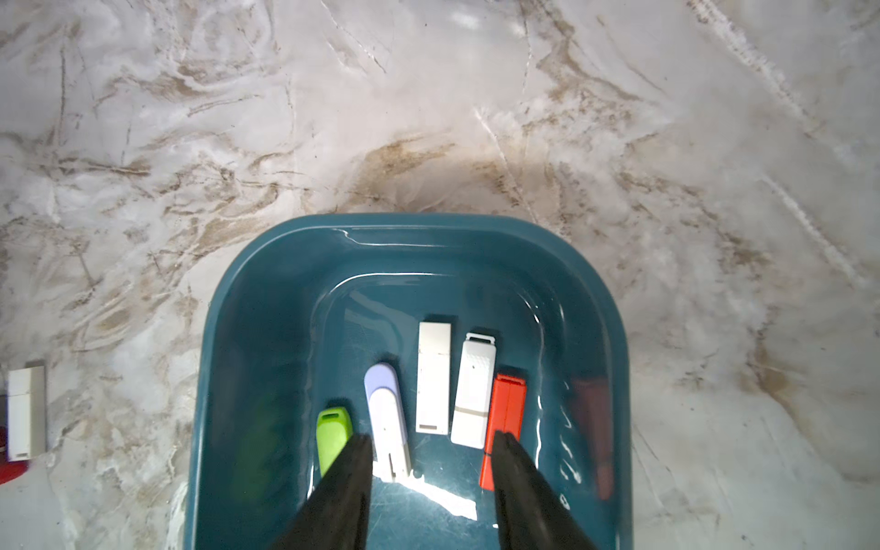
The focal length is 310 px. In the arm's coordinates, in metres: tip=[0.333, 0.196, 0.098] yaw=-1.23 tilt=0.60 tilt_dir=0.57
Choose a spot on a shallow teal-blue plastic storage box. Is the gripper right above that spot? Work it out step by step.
Shallow teal-blue plastic storage box: at (328, 291)
Spot straight below the gripper: (456, 390)
Gap right in the picture ≈ -0.077 m
Gap up in the picture ≈ 0.051 m
Picture right, in the arm's axes = (cos(yaw), sin(yaw)) = (cos(-1.23), sin(-1.23)) = (0.334, -0.942)
Picture up, in the arm's axes = (-sin(yaw), cos(yaw)) = (0.942, 0.334)
Move = gap right * picture right + gap up * picture up = -0.077 * (0.334, -0.942) + 0.051 * (0.942, 0.334) = (0.022, 0.090) m
Target = tip + move = (0.333, 0.196) + (0.022, 0.090) = (0.355, 0.286) m
Length of the move = sqrt(0.022^2 + 0.090^2) = 0.093 m
Lined up (within 0.02 m)? 0.093 >= 0.02, so no
